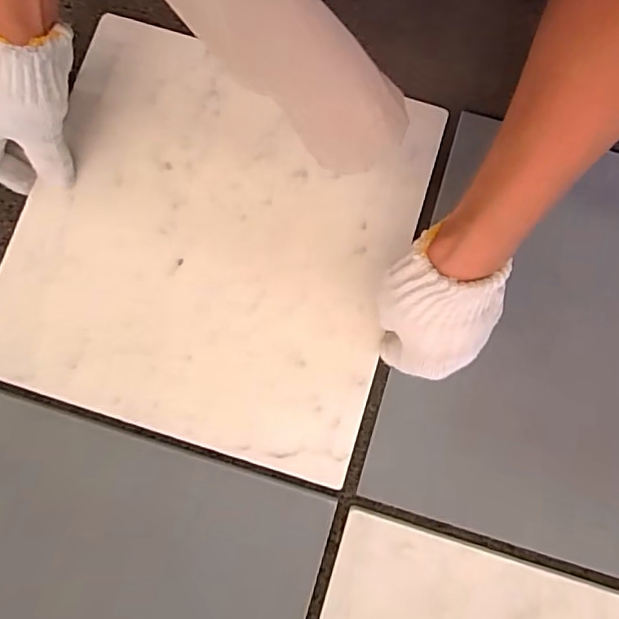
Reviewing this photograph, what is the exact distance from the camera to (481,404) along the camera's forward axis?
16.21 inches

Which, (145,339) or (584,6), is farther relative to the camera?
(145,339)

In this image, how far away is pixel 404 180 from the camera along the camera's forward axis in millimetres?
421

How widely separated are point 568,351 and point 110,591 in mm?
376

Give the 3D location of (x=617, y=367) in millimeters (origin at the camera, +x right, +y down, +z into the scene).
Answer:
(223, 40, 390)

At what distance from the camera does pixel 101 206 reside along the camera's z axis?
1.505 feet

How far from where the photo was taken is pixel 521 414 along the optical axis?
407 mm

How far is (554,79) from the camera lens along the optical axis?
0.689 ft

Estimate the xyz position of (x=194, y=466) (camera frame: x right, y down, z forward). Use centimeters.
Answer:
(-8.4, 11.3, 46.6)

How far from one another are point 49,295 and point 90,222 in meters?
0.065

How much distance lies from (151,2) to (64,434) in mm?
370

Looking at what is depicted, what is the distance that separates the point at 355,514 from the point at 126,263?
0.258 meters

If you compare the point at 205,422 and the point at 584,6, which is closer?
the point at 584,6

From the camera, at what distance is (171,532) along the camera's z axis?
46.6cm

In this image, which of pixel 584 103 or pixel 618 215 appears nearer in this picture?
pixel 584 103

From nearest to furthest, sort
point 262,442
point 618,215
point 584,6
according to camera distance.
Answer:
point 584,6
point 618,215
point 262,442

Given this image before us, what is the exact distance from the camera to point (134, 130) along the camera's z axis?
45.6 cm

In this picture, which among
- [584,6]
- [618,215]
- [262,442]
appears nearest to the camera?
[584,6]

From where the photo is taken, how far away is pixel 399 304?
1.072 ft

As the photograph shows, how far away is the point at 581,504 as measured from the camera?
1.327ft

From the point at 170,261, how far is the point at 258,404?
0.131 metres

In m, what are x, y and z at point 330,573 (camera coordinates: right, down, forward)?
(0.019, 0.184, 0.442)

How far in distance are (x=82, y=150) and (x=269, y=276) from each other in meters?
0.186
